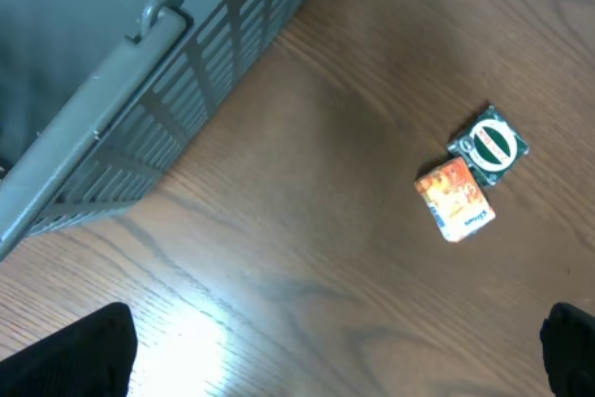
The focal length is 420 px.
Prompt: Does the right side of the frame lie nearer to the package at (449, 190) than the left side does?
Response: Yes.

Prompt: If this picture were projected onto a translucent screen, which side would the basket at (9, 186) be on for someone watching from behind it: right or left?
Response: Right.

Prompt: If this photo were rotated 90 degrees counterclockwise, would the package end up nearer the top or bottom?
Response: Top.

